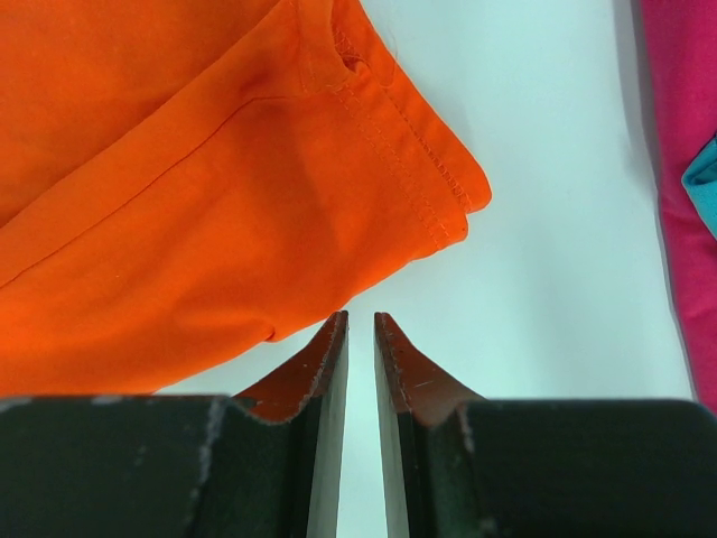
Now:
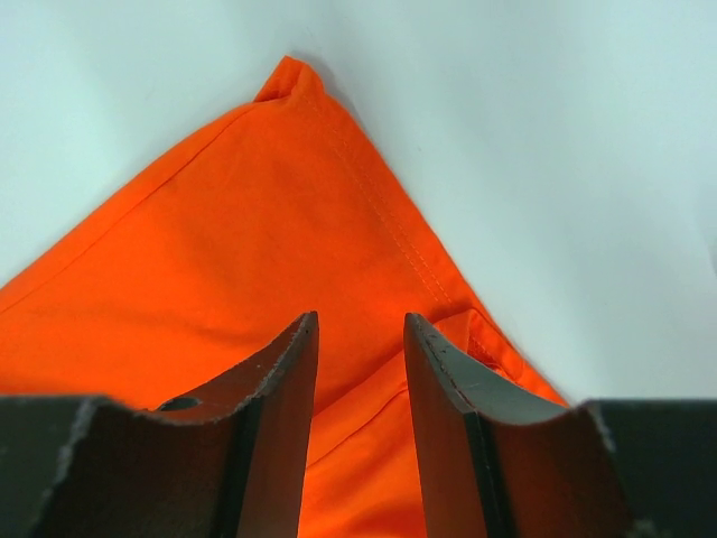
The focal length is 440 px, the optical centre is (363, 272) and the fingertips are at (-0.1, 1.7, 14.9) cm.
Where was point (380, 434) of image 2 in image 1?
[215, 164]
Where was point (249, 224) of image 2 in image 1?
out of view
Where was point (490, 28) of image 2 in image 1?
out of view
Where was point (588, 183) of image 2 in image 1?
out of view
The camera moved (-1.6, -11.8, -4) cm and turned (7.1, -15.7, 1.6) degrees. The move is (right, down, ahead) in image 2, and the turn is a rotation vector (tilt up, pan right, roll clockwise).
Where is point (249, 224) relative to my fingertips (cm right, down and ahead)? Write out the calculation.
Same point in image 1: out of view, so can't triangulate
Depth by eye ≈ 24.2 cm
Right of the camera = (x − centre x) × depth ÷ focal length = (249 − 363) × 24.2 ÷ 440 = -6.3 cm
Down from the camera = (y − centre y) × depth ÷ focal length = (224 − 272) × 24.2 ÷ 440 = -2.6 cm
From the fingertips = (right, down, depth) − fingertips = (-6.3, -2.6, 24.2) − (-0.1, 1.7, 14.9) = (-6.2, -4.3, 9.3) cm
Between the fingers? no
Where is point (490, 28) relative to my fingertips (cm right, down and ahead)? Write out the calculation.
Same point in image 1: out of view, so can't triangulate
Depth by eye ≈ 19.8 cm
Right of the camera = (x − centre x) × depth ÷ focal length = (490 − 363) × 19.8 ÷ 440 = 5.7 cm
Down from the camera = (y − centre y) × depth ÷ focal length = (28 − 272) × 19.8 ÷ 440 = -11.0 cm
From the fingertips = (right, down, depth) − fingertips = (5.7, -11.0, 19.8) − (-0.1, 1.7, 14.9) = (5.8, -12.7, 4.9) cm
Between the fingers? no
